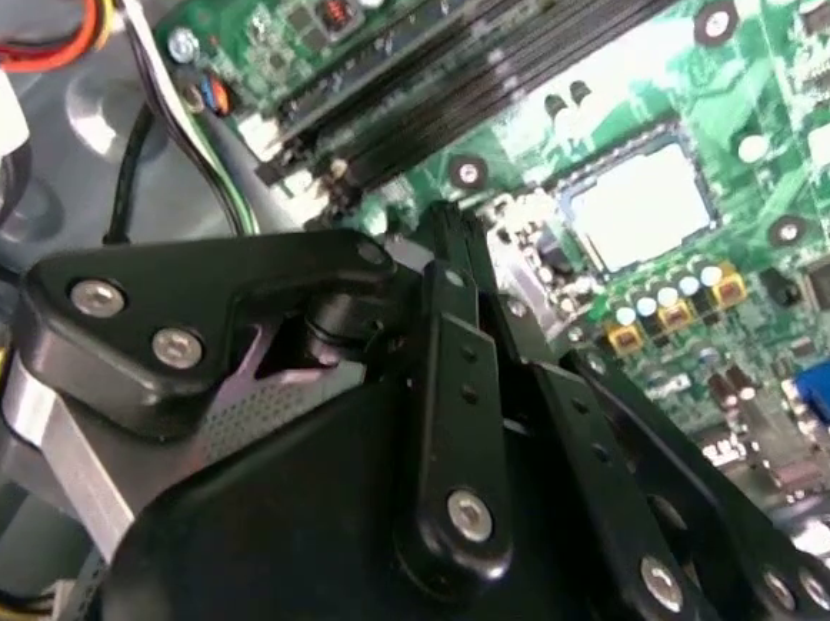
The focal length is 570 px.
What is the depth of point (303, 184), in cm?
15.6
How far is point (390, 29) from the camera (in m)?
0.140
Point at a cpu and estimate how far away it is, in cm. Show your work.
Location: (646, 209)
Opposite edges: (580, 239), (694, 182)
Apparent span = √((694 − 580)² + (239 − 182)²) = 127 px
True span ≈ 3.6 cm
Distance = focal length × true span / apparent span = 570 × 3.6 / 127 = 16.2 cm
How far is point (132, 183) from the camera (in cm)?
18.2
